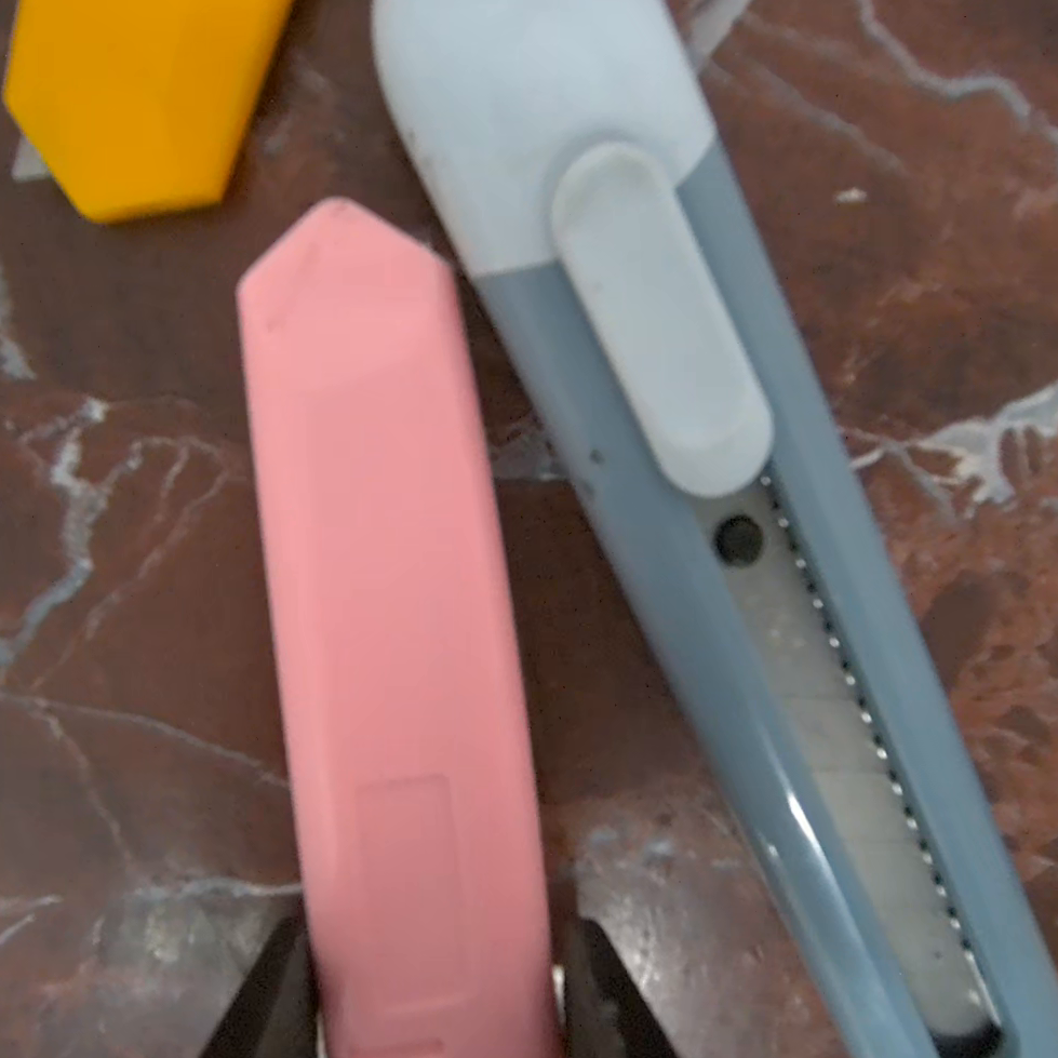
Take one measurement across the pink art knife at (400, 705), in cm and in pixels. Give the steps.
True size ≈ 2.6 cm
Opposite edges: (282, 720), (524, 691)
Apparent size = √((524 - 282)² + (720 - 691)²) = 244 px
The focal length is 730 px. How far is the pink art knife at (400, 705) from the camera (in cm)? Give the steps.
Depth = focal length × true size / apparent size = 730 × 2.6 / 244 = 7.8 cm
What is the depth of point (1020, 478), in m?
0.09
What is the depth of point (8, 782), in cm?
9.2
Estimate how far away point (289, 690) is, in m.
0.08
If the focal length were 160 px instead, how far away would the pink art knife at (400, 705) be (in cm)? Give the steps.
Depth = focal length × true size / apparent size = 160 × 2.6 / 244 = 1.7 cm
